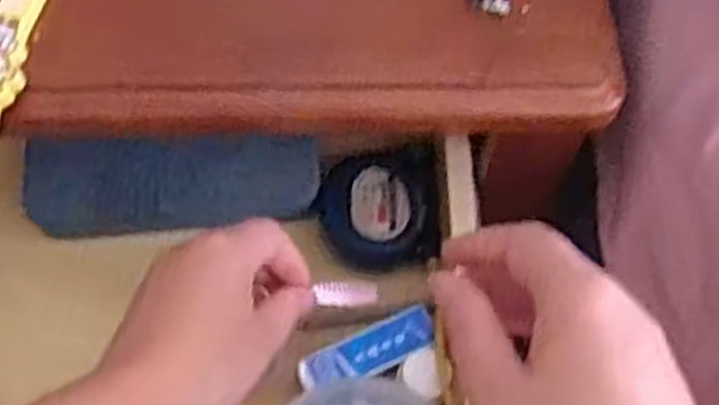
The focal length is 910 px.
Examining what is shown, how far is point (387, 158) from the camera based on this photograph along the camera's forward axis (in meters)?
0.51

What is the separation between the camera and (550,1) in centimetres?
41.3

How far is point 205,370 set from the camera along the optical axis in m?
0.38

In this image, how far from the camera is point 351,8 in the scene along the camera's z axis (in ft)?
1.33

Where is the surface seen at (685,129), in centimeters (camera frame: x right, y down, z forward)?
(16.2, -3.6, 44.5)

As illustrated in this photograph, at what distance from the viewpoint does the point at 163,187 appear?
0.49 metres

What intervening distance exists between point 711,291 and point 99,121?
0.29 meters

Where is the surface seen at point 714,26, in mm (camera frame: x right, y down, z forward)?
(177, -87, 441)

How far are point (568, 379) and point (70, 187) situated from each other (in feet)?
1.03

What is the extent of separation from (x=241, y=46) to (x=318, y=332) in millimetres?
181

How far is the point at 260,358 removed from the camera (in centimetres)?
40.6

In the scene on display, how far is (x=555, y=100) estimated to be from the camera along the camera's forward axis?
0.40 m

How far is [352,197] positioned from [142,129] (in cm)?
14.0

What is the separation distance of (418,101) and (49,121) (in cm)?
15.7

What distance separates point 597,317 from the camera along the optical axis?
0.884ft

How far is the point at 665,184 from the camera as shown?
45.9cm

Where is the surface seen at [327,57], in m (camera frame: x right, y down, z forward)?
(-0.014, -0.064, 0.394)
